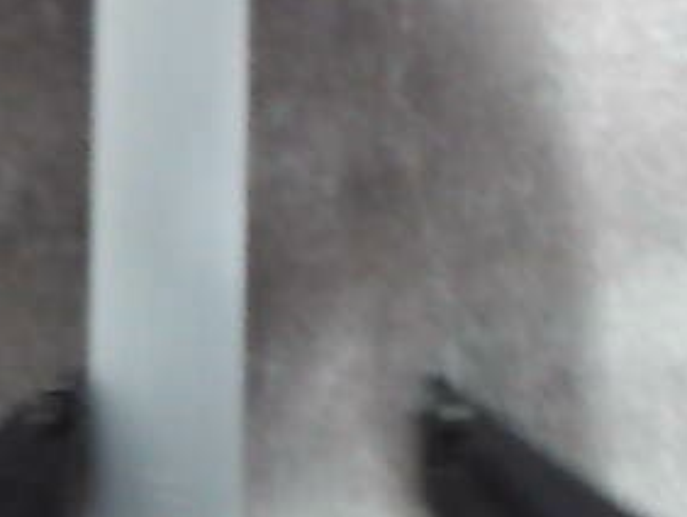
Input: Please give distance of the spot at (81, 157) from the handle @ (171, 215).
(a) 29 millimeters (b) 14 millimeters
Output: a
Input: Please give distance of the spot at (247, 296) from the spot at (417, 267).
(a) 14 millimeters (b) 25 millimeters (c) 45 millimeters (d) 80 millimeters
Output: b
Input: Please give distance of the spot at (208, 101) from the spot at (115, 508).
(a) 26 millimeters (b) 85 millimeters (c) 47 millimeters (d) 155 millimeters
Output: c
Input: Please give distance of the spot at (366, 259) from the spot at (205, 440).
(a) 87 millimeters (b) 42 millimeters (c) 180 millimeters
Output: b
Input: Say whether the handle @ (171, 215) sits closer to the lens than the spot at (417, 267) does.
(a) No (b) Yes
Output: b
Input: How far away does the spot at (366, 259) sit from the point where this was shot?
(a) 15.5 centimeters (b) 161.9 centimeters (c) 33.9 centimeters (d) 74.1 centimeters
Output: a
